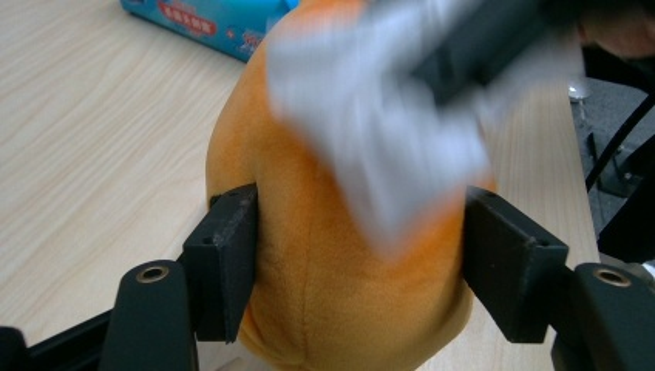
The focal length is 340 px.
Question: Estimate the camera's range to the orange plush toy at (340, 296).
Answer: Roughly 0.078 m from the viewpoint.

Question: What depth would a depth sensor at the camera report for the spot at pixel (200, 309)?
Answer: Roughly 0.069 m.

Question: Which is nearer to us in this shot, the spot at pixel (138, 200) or the spot at pixel (495, 17)?
Answer: It looks like the spot at pixel (495, 17) is nearer.

Question: For this image, determine the depth of the spot at pixel (128, 146).
Answer: Close to 0.218 m.

Question: How far away from the viewer does the spot at pixel (218, 39) sit?
Answer: 0.269 m or so.

Question: For this image, determine the depth of the spot at pixel (292, 156).
Answer: Depth: 0.080 m.

